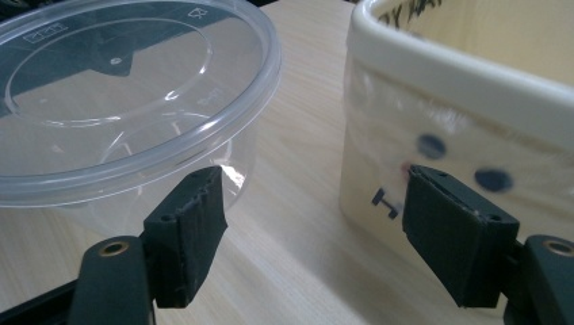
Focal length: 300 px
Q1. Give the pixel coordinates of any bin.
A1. <459, 81>

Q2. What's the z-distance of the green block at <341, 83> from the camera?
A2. Green block not visible

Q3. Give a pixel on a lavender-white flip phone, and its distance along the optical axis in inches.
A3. No lavender-white flip phone in view

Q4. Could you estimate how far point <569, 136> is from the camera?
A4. Approx. 3.7 inches

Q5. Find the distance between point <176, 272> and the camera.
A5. Approx. 2.7 inches

